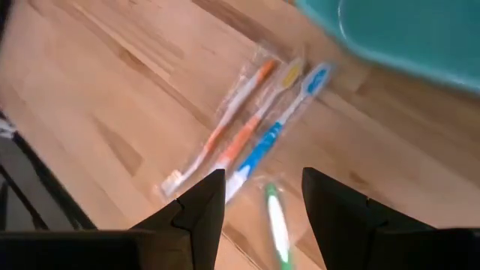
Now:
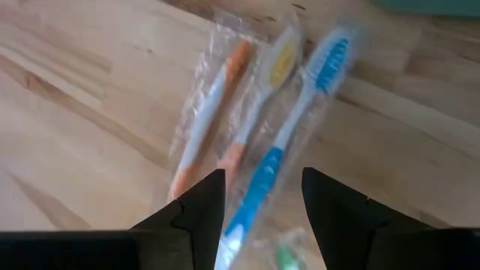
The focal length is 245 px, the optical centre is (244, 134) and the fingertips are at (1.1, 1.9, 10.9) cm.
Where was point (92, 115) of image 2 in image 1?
[161, 83]
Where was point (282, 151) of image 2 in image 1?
[282, 125]
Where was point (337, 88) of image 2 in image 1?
[317, 93]
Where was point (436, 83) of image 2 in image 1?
[372, 102]
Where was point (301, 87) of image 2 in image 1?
[299, 90]
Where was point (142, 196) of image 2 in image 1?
[187, 142]
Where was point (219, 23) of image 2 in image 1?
[261, 46]
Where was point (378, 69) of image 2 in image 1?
[341, 88]
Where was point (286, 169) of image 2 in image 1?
[282, 136]
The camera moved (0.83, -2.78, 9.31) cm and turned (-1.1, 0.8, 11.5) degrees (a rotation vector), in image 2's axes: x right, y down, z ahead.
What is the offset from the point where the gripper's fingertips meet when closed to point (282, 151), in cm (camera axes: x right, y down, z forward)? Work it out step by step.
In image 1: (282, 125)
Lens distortion: small
With the camera's turn undone = (282, 125) rotated by (1.1, -0.8, -11.5) degrees = (276, 113)
Disparity in y = 113 - 151 = -38 px
Pixels from centre = 113 - 134 = -21 px
Depth = (focal length * move down - pixels from centre * move ahead) / disparity = (245 * (-2.78) - (-21) * 9.31) / (-38) = (-681.1 - (-195.51)) / (-38) = -485.59 / (-38) = 12.8 cm
Right of the camera = (x - centre x) * depth / focal length = (282 - 244) * 12.8 / 245 = 2.0 cm
Down from the camera = (y - centre y) * depth / focal length = (151 - 134) * 12.8 / 245 = 0.9 cm
Offset = (right, down, depth) - fingertips = (2.0, 0.9, 12.8) - (1.1, 1.9, 10.9) = (0.9, -1.0, 1.9) cm
Between the fingers? no
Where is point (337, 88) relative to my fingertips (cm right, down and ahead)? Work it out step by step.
In image 1: (317, 93)
Lens distortion: small
With the camera's turn undone = (317, 93) rotated by (1.1, -0.8, -11.5) degrees = (304, 75)
Disparity in x = 304 - 337 = -33 px
Pixels from centre = 304 - 244 = 60 px
Depth = (focal length * move right - pixels from centre * move ahead) / disparity = (245 * 0.83 - 60 * 9.31) / (-33) = (203.35 - 558.6) / (-33) = -355.25 / (-33) = 10.8 cm
Right of the camera = (x - centre x) * depth / focal length = (337 - 244) * 10.8 / 245 = 4.1 cm
Down from the camera = (y - centre y) * depth / focal length = (88 - 134) * 10.8 / 245 = -2.0 cm
Offset = (right, down, depth) - fingertips = (4.1, -2.0, 10.8) - (1.1, 1.9, 10.9) = (3.0, -3.9, -0.1) cm
Between the fingers? no
